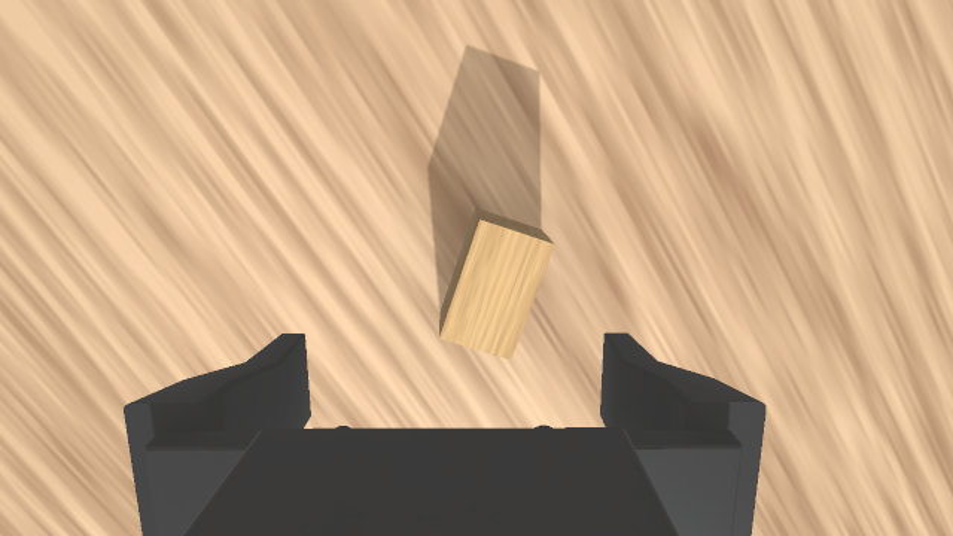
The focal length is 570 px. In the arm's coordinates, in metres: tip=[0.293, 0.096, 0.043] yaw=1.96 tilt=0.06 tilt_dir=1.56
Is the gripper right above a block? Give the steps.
Block: pixel (495, 283)
Going straight down, the gripper lands at: (452, 309)
Gap right in the image ~ 0.015 m
Gap up in the image ~ 0.009 m
Image right, in the arm's axes = (cos(yaw), sin(yaw)) = (cos(1.96), sin(1.96)) = (-0.379, 0.925)
Image up, in the arm's axes = (-sin(yaw), cos(yaw)) = (-0.925, -0.379)
Move = gap right * image right + gap up * image up = 0.015 * (-0.379, 0.925) + 0.009 * (-0.925, -0.379) = (-0.014, 0.010) m
Target = tip + move = (0.293, 0.096) + (-0.014, 0.010) = (0.279, 0.106) m
Distance to move = sqrt((-0.014)**2 + 0.010**2) = 0.017 m
Lined up (within 0.02 m)? 0.017 < 0.02, so yes
